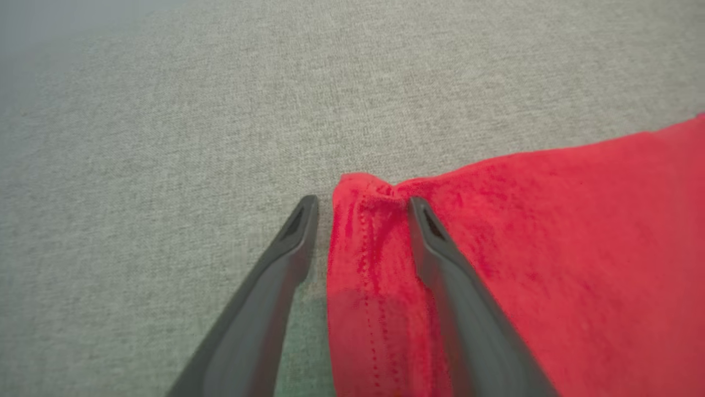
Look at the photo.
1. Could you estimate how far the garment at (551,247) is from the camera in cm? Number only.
9
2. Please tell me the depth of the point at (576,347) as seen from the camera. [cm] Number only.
8
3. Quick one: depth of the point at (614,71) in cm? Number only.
12
